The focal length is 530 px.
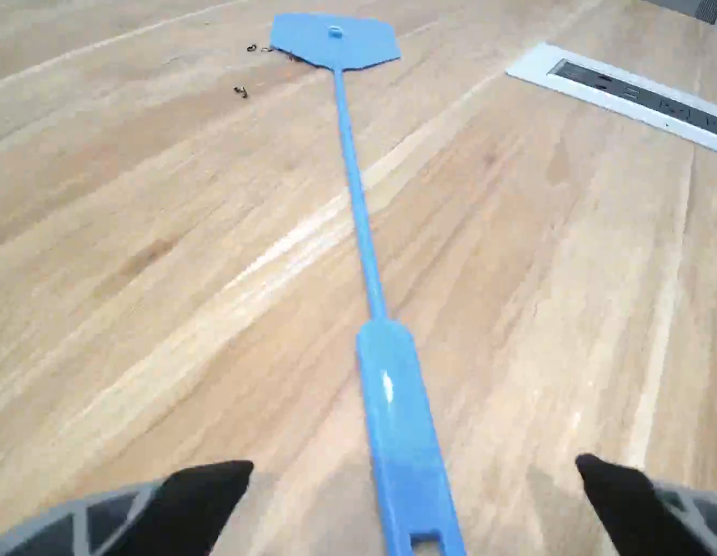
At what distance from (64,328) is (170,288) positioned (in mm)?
41

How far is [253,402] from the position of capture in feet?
0.569

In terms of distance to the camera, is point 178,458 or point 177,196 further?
point 177,196

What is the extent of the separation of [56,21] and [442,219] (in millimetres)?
410

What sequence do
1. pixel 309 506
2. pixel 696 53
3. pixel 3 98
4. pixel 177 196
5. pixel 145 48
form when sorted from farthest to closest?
pixel 696 53
pixel 145 48
pixel 3 98
pixel 177 196
pixel 309 506

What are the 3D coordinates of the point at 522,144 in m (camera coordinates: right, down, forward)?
(0.104, -0.088, 0.335)

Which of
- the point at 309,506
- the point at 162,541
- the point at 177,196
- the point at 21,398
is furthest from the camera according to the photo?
the point at 177,196

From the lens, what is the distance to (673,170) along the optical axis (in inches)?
13.20

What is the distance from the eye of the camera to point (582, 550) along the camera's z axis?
13.9 centimetres

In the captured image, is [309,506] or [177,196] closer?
[309,506]

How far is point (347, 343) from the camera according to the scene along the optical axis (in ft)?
0.641

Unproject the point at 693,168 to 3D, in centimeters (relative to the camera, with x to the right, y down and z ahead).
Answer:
(23.2, -8.1, 34.2)

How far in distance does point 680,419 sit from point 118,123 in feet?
1.063

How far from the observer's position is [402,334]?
0.190 m

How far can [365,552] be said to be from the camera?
0.451 feet

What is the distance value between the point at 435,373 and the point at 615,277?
4.48 inches

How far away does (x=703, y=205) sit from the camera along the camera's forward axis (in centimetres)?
30.4

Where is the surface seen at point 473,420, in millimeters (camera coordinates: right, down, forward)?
(39, 48, 173)

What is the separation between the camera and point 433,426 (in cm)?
16.5

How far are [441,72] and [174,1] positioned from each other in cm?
27.4

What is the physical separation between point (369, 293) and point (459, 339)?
0.135 ft

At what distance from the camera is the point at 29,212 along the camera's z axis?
0.793 ft

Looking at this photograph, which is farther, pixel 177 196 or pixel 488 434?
pixel 177 196
